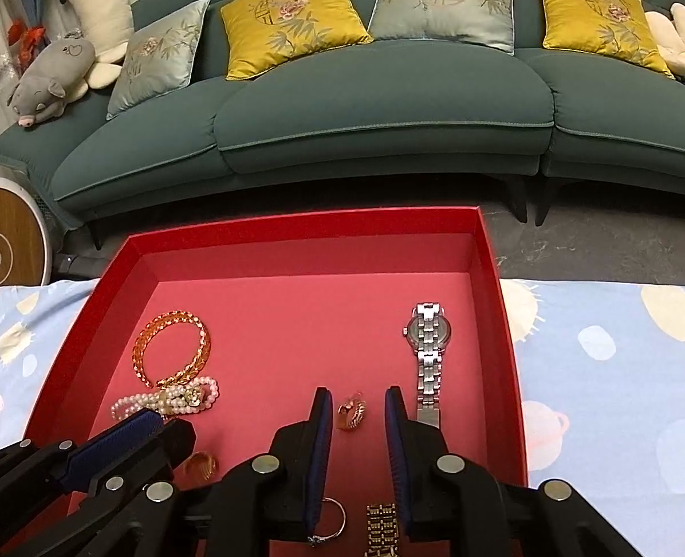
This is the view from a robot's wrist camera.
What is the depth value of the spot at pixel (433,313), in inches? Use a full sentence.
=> The distance from the camera to the spot at pixel (433,313) is 7.2 inches.
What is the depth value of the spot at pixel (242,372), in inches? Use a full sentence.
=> The distance from the camera to the spot at pixel (242,372) is 7.4 inches.
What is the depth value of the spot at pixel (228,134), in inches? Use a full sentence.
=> The distance from the camera to the spot at pixel (228,134) is 27.0 inches.
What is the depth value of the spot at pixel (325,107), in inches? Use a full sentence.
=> The distance from the camera to the spot at pixel (325,107) is 24.6 inches.
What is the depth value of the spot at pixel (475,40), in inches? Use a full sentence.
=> The distance from the camera to the spot at pixel (475,40) is 29.4 inches.
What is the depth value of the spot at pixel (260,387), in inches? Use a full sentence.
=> The distance from the camera to the spot at pixel (260,387) is 7.1 inches.
